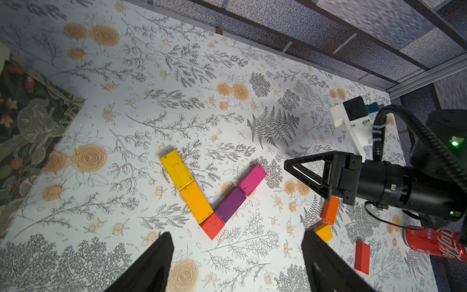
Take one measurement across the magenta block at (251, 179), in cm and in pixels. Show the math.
Physical span ≈ 5.9 cm
Edge pixels: (243, 190), (261, 167)
Apparent span = √((261 - 243)² + (190 - 167)²) = 29 px
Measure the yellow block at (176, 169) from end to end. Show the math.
Physical span ≈ 5.8 cm
Edge pixels: (167, 154), (186, 185)
Apparent span = √((186 - 167)² + (185 - 154)²) = 36 px
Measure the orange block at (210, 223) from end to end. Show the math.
Physical span ≈ 3.0 cm
Edge pixels: (206, 218), (218, 232)
Apparent span = √((218 - 206)² + (232 - 218)²) = 18 px
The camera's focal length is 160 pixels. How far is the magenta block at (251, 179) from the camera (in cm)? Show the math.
Depth = focal length × physical span / apparent span = 160 × 5.9 / 29 = 32.6 cm
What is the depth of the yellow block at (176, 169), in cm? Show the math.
Depth = focal length × physical span / apparent span = 160 × 5.8 / 36 = 25.8 cm
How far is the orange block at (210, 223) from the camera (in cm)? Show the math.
Depth = focal length × physical span / apparent span = 160 × 3.0 / 18 = 26.7 cm
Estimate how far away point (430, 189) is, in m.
0.197
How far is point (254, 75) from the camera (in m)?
0.400
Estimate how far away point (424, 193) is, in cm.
19.8
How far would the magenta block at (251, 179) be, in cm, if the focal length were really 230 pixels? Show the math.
Depth = focal length × physical span / apparent span = 230 × 5.9 / 29 = 46.8 cm
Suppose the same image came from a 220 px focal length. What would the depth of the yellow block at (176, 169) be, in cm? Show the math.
Depth = focal length × physical span / apparent span = 220 × 5.8 / 36 = 35.4 cm
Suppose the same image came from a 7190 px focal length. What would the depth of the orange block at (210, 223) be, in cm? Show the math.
Depth = focal length × physical span / apparent span = 7190 × 3.0 / 18 = 1198.3 cm
